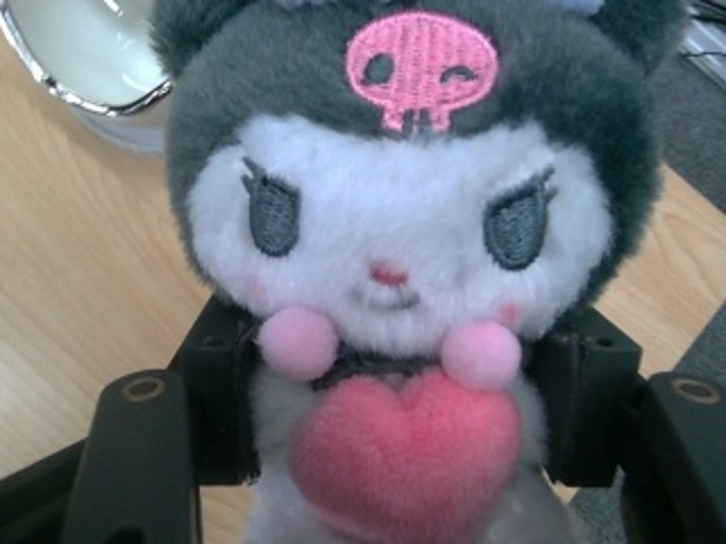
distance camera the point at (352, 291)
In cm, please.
That's 7.2 centimeters.
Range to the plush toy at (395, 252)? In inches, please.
Depth: 2.7 inches.
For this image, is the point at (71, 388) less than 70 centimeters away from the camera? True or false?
true
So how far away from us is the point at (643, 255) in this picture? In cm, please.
It's 34.7 centimeters away.
